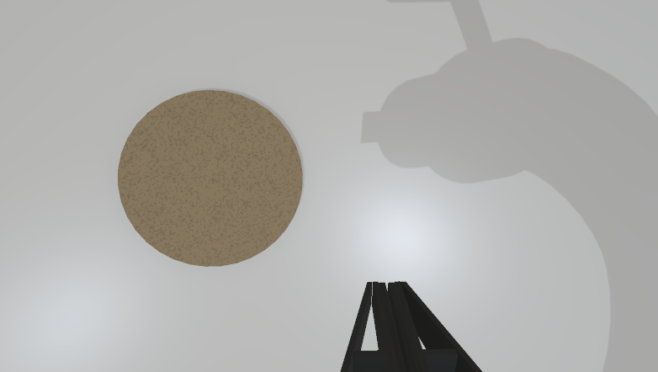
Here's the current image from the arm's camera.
Q1. Compared with the spot at x=541, y=347, is the coaster at x=209, y=178 farther from the camera? Answer yes or no.
A1. no

Q2. Compared with the spot at x=474, y=77, is the spot at x=124, y=61 farther from the camera? Answer yes or no.
A2. no

Q3. Is the camera more than 600 millimetres away from the spot at x=606, y=322? Answer yes or no.
A3. no

Q4. So how far is the coaster at x=209, y=178 from the spot at x=541, y=347?
A4. Approximately 261 millimetres.

Q5. How far is the spot at x=598, y=87 from me, looking through this camera?
A5. 279 millimetres.

